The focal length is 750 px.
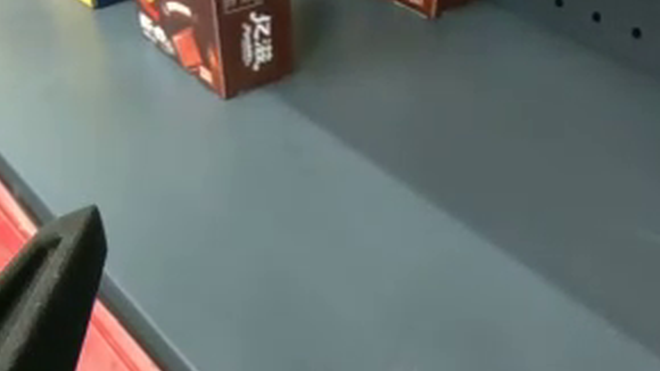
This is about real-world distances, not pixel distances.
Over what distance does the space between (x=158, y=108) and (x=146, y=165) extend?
0.152 feet

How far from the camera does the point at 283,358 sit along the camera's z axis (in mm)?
264

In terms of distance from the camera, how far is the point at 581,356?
260mm

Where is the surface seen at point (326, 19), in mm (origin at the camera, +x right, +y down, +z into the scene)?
(-1, -97, 455)

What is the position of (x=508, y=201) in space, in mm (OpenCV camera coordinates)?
(77, 7, 323)

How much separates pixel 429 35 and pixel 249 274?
205 millimetres

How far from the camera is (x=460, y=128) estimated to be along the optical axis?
36.6 centimetres

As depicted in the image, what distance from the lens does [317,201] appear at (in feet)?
1.07

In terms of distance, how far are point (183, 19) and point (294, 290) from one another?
172 millimetres

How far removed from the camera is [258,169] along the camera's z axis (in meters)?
0.34

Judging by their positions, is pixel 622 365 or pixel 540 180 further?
pixel 540 180

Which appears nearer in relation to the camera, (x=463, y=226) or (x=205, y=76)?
(x=463, y=226)

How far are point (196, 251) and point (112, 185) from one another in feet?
0.20

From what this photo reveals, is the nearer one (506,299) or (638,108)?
(506,299)

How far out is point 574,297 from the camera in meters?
0.28

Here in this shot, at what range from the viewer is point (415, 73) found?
40.5cm

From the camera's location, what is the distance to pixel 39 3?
0.47 m

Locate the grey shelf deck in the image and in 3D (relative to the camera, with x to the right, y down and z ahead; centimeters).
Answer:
(531, 303), at (7.6, 4.5, 27.9)
